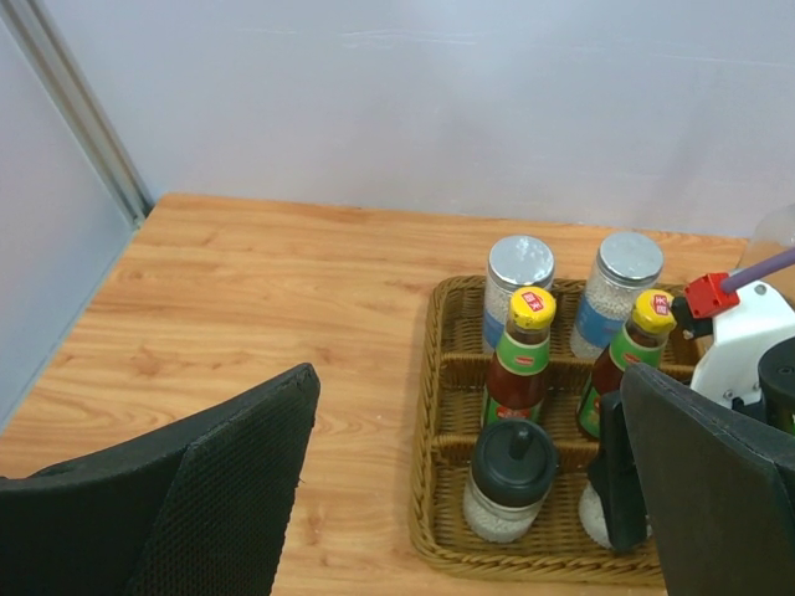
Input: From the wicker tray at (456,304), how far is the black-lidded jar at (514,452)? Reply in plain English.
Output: Roughly 22.9 centimeters in a straight line.
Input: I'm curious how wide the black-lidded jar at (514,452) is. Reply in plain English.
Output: The black-lidded jar at (514,452): about 5.7 centimeters.
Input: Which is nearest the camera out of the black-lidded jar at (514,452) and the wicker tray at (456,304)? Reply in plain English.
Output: The black-lidded jar is closest.
